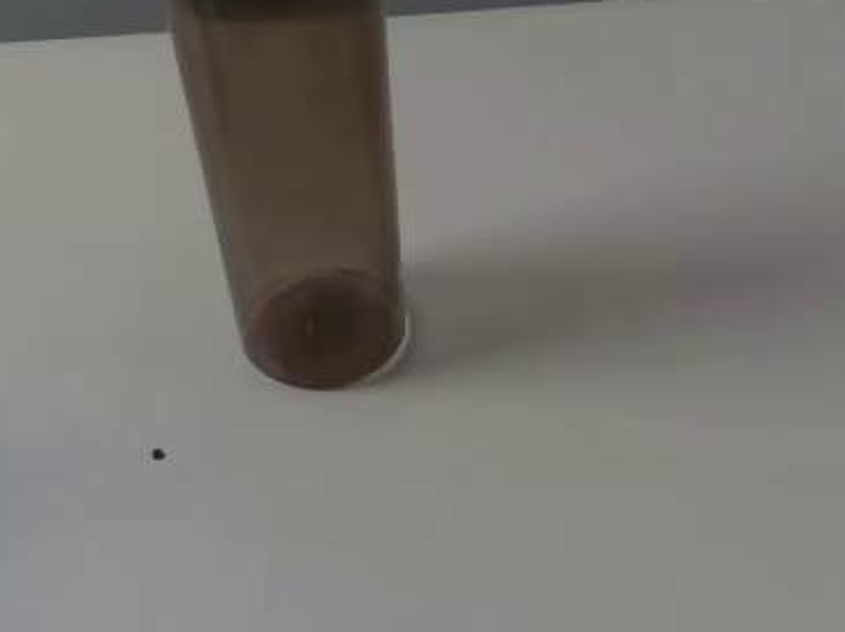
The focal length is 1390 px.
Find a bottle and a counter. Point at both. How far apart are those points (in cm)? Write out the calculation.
Bottle: pixel (281, 121), depth ≈ 40.1 cm
Counter: pixel (681, 549), depth ≈ 43.5 cm
Difference across the image ≈ 17.6 cm
Depth difference = 43.5 − 40.1 = 3.4 cm
Total distance = √(difference across the image² + depth difference²) = √(17.6² + 3.4²) = 17.9 cm
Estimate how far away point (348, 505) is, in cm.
45.8
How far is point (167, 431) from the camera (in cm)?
48.8
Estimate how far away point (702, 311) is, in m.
0.503
